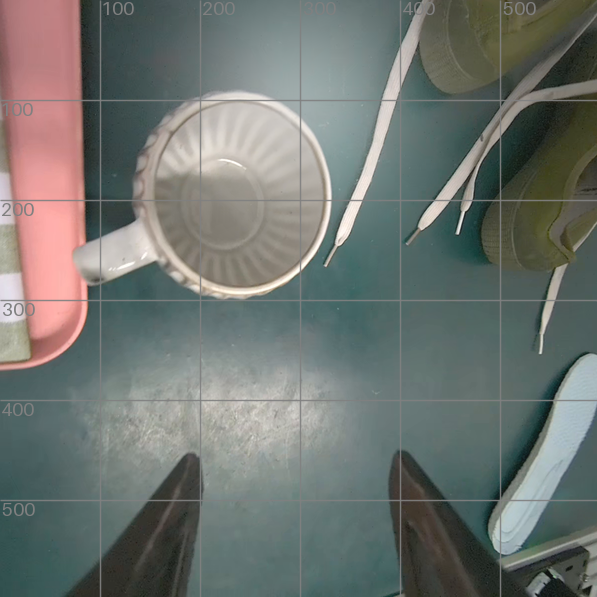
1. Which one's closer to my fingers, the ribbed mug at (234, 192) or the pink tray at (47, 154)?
The closer one is the ribbed mug.
